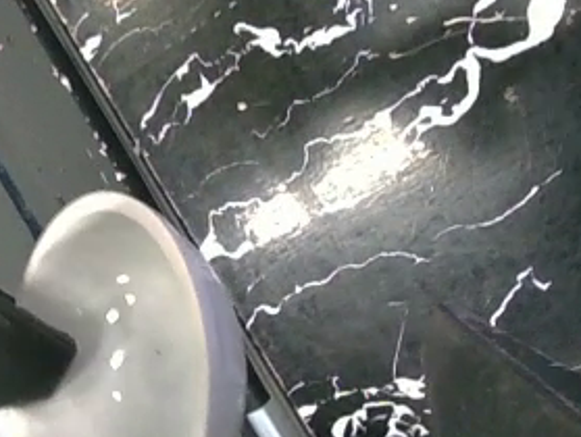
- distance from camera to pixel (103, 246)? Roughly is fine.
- Maybe 14 cm.
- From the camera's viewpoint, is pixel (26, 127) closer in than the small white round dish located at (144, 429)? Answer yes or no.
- no
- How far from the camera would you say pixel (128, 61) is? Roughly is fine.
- I'd estimate 36 cm.
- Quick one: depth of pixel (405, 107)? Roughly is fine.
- 32 cm.
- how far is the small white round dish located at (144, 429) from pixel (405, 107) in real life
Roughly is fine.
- About 21 cm.
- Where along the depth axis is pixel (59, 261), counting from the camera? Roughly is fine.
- 15 cm from the camera.
